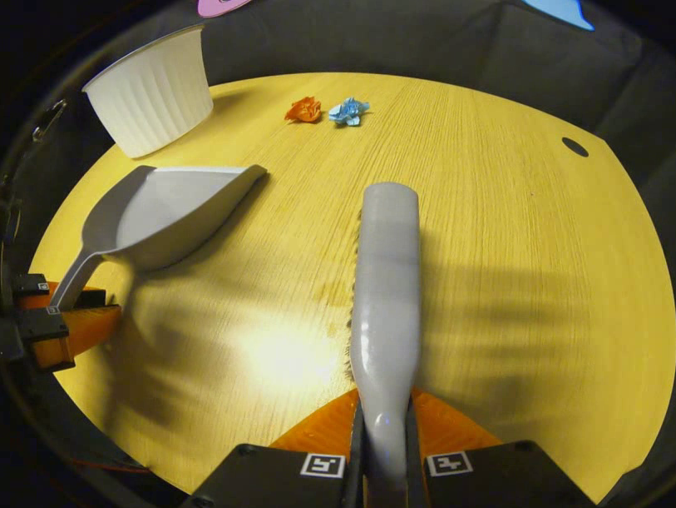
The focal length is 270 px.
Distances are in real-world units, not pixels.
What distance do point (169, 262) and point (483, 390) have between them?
0.953ft

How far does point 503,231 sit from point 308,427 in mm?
232

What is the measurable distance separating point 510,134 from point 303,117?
29.9 cm

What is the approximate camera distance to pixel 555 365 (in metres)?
0.139

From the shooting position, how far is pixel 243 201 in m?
0.259

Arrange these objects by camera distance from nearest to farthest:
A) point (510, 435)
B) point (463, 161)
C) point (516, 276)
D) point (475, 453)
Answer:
point (475, 453) → point (510, 435) → point (516, 276) → point (463, 161)

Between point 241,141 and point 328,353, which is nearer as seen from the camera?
point 328,353

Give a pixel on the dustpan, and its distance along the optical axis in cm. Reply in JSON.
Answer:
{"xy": [162, 213], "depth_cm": 26.9}

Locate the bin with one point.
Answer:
[150, 88]

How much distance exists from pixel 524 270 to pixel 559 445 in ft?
0.596

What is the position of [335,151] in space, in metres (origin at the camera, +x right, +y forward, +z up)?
(-0.007, 0.287, 0.133)

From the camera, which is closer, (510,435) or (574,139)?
(510,435)

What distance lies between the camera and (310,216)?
238mm

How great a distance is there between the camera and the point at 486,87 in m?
0.428

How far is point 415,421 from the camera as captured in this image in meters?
0.086

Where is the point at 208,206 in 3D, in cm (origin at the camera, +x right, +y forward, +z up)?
(-11.5, 21.2, 4.8)

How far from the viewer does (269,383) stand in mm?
164

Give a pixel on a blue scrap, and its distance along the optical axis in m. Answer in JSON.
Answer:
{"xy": [349, 111], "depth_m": 0.308}

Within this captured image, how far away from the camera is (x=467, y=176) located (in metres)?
0.250

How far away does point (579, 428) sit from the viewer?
101 millimetres

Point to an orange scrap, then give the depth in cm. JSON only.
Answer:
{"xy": [303, 109], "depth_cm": 32.1}
